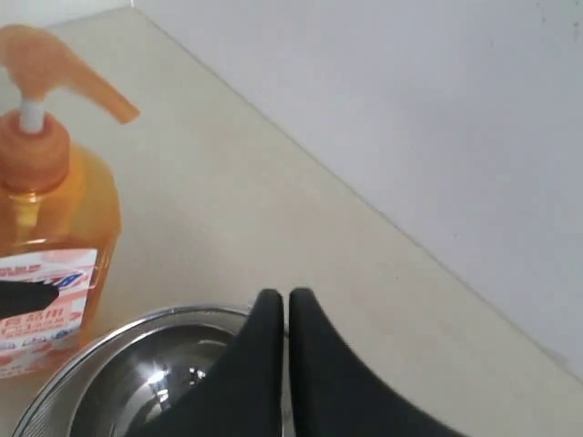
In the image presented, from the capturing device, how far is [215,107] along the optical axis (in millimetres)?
624

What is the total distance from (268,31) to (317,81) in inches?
3.57

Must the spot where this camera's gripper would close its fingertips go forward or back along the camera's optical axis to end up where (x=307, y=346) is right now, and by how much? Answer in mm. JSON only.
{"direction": "back", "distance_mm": 34}

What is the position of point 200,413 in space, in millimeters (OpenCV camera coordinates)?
(-12, 30, 63)

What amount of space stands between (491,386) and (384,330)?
97 millimetres

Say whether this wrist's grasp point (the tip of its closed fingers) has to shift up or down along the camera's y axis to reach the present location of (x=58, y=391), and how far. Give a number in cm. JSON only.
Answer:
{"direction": "down", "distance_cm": 9.3}

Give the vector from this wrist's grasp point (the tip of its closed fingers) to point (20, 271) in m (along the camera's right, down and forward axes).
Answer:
(-0.141, 0.006, 0.119)

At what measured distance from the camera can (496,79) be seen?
0.336m

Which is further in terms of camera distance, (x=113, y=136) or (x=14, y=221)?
(x=113, y=136)

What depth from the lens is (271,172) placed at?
545 mm

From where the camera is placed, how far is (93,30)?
0.736 m

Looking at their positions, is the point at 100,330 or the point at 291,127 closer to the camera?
the point at 100,330

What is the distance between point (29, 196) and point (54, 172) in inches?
0.64

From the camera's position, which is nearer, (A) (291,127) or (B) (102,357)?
(B) (102,357)

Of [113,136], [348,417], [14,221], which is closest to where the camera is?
[348,417]

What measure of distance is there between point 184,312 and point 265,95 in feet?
1.116

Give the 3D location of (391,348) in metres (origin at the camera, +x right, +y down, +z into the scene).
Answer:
(0.091, 0.132, 0.403)

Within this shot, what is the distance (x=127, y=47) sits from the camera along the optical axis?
0.710 metres

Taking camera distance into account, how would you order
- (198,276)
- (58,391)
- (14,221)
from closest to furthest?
(14,221)
(58,391)
(198,276)

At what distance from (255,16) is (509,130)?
1.069 ft

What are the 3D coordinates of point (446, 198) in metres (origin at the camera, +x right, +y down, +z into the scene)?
(0.150, -0.001, 0.431)

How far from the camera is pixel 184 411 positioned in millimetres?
64

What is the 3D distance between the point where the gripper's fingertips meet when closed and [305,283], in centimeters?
32.6

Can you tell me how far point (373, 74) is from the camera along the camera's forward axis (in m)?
0.432

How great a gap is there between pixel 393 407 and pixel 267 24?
1.694 ft

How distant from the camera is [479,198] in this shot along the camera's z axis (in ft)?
1.314

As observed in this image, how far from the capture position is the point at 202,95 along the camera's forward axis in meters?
0.641
